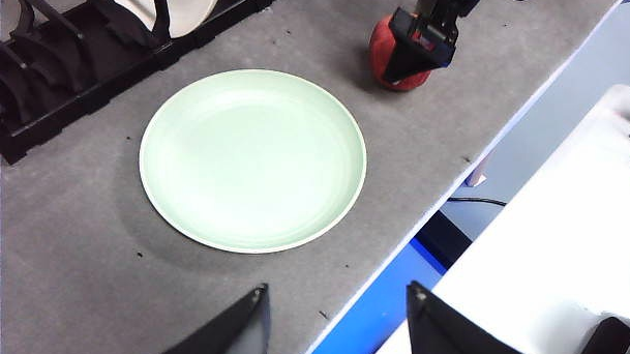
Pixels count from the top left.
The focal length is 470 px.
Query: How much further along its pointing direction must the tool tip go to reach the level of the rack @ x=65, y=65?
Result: 34.3 cm
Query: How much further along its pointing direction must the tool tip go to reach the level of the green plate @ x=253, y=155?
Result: 31.5 cm
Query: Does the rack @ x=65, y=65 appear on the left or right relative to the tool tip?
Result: left
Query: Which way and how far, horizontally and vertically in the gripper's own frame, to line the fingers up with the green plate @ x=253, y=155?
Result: left: 8.0 cm and down: 4.1 cm
